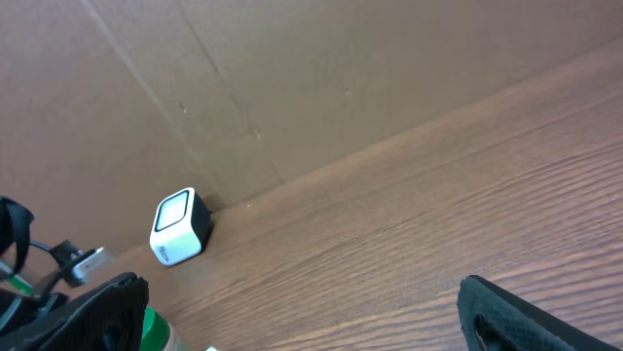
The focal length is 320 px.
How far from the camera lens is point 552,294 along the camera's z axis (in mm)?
240

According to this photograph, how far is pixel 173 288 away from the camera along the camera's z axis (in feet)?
1.692

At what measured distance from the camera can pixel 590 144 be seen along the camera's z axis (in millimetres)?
353

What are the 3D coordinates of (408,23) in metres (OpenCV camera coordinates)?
(0.166, -0.251, 0.524)

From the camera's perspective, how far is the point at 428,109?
0.586 m

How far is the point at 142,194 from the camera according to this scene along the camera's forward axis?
71.1cm

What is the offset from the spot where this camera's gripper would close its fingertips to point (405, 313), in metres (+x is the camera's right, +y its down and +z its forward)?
(0.088, 0.091, 0.190)

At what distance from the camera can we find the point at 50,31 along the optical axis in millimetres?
559

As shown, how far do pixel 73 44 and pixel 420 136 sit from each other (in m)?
0.646

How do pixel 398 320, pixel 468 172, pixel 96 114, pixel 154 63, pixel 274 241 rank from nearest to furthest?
pixel 398 320 < pixel 468 172 < pixel 274 241 < pixel 154 63 < pixel 96 114

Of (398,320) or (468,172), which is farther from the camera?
(468,172)

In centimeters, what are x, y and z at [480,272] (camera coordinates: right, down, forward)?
(15.5, 8.9, 28.3)

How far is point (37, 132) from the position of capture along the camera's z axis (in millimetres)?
654

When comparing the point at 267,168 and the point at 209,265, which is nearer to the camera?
the point at 209,265

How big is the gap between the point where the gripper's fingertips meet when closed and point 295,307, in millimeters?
283

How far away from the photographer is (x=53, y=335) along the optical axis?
0.060m

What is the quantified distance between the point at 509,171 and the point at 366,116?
0.918 feet

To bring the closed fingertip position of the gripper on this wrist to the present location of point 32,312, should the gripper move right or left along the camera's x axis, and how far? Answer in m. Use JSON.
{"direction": "left", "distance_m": 0.274}

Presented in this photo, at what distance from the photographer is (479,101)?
1.851ft

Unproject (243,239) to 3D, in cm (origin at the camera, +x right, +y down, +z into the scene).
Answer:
(-11.2, 11.2, 54.6)

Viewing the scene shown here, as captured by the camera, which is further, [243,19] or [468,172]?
[243,19]

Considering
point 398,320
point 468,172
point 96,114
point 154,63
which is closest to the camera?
point 398,320

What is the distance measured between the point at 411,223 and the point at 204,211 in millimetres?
430

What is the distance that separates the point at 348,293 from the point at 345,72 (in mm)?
387

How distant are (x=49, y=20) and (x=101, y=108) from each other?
0.535ft

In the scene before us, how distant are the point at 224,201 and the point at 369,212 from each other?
378mm

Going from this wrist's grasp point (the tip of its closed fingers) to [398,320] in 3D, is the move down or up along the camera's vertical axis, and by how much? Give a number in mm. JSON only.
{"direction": "down", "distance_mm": 96}
